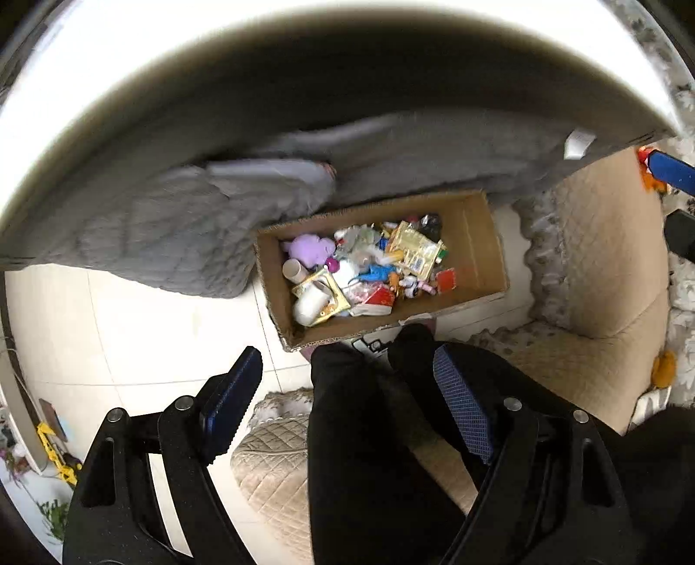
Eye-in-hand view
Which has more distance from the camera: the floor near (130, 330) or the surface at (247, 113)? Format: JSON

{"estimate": "floor near (130, 330)"}

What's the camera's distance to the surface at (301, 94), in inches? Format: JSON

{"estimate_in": 3.3}

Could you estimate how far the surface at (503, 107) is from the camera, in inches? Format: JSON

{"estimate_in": 4.2}

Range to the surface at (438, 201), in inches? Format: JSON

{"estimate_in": 17.9}

